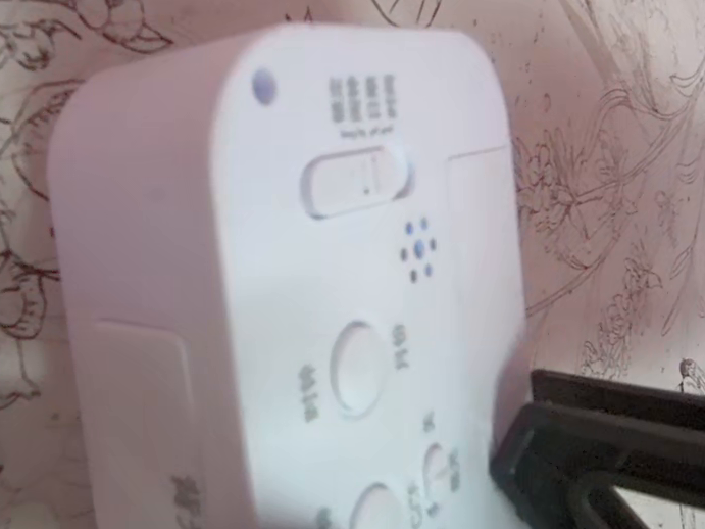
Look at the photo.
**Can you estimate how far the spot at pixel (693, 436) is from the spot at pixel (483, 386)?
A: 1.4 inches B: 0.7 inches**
A

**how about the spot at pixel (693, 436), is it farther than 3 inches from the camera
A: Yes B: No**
A

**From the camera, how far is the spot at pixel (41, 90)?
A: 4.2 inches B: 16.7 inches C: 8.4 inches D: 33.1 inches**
A

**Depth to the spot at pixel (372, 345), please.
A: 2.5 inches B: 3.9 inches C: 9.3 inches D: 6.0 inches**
B

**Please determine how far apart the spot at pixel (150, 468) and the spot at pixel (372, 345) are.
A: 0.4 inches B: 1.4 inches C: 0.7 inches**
B

